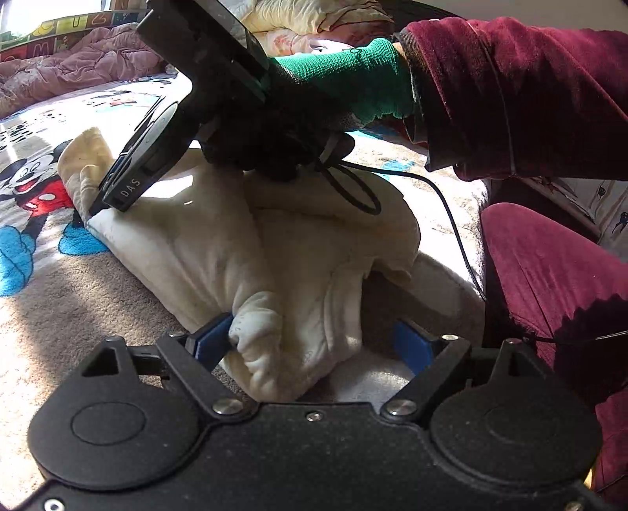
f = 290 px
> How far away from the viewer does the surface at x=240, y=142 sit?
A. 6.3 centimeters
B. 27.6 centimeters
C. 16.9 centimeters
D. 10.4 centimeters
C
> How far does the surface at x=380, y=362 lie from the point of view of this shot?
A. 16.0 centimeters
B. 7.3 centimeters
A
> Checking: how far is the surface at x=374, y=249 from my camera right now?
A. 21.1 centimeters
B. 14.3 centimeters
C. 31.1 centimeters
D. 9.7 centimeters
A
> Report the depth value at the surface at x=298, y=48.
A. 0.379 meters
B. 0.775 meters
B
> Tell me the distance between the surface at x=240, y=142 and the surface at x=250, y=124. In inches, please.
0.6 inches
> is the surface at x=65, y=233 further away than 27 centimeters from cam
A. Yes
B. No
B
